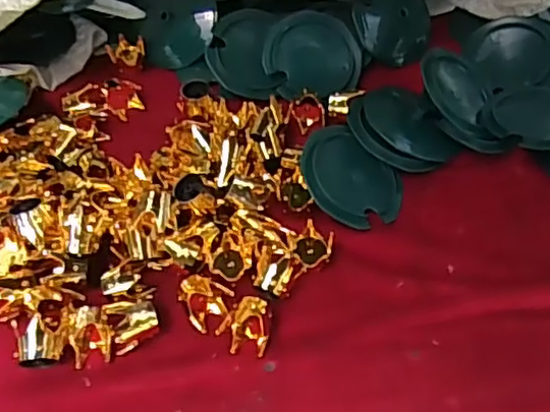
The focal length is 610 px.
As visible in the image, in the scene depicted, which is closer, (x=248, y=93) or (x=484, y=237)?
(x=484, y=237)

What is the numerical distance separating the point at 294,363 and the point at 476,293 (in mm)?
116

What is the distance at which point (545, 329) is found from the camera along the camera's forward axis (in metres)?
0.34

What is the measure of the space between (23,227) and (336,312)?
0.19 metres

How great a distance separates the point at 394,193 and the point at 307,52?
0.14 m

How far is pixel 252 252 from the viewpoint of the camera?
378 millimetres

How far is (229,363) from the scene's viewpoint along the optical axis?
34.8 centimetres

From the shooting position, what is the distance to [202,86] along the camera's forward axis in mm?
447

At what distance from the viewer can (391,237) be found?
39.3cm

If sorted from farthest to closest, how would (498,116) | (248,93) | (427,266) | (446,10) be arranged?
(446,10) → (248,93) → (498,116) → (427,266)

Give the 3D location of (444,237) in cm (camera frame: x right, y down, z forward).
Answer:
(11.0, 2.1, 39.2)

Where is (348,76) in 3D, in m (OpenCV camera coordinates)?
(0.058, -0.102, 0.477)

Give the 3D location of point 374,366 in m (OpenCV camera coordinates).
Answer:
(0.055, 0.090, 0.339)

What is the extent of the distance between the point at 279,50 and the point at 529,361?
28.4 cm

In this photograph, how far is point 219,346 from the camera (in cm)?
35.3

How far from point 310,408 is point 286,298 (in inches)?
2.55

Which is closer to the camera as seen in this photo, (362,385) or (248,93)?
(362,385)

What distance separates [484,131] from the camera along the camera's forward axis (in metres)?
0.41

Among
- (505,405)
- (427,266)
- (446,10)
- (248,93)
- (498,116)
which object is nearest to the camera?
(505,405)

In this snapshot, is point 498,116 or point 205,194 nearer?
point 205,194

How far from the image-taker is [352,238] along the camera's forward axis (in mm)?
390

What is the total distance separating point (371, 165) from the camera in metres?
0.41

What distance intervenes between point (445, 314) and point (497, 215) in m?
0.09
